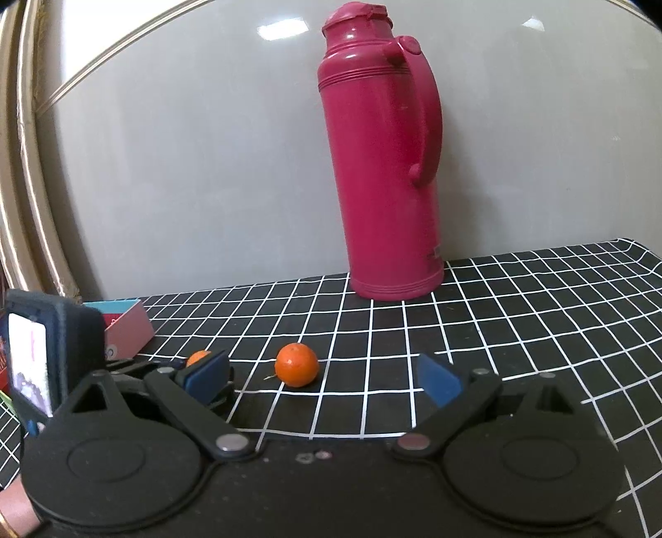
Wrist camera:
Would the orange near x=297, y=366 make it through a 6 cm-wide passage?
(A) Yes (B) No
(A)
